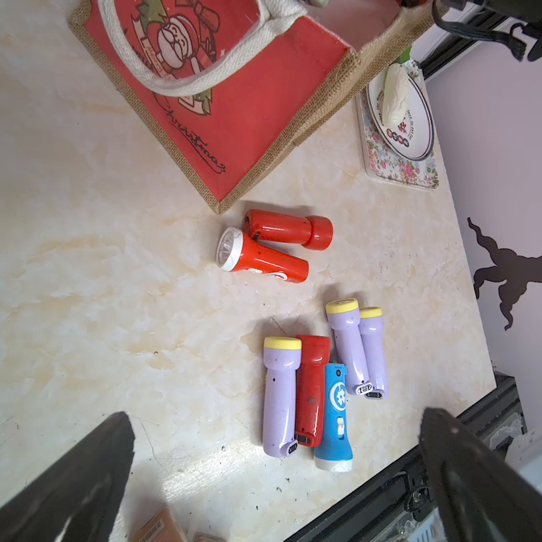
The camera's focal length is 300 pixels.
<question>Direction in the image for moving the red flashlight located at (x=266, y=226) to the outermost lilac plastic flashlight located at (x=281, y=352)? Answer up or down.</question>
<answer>Down.</answer>
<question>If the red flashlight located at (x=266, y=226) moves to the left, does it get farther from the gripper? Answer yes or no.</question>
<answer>Yes.</answer>
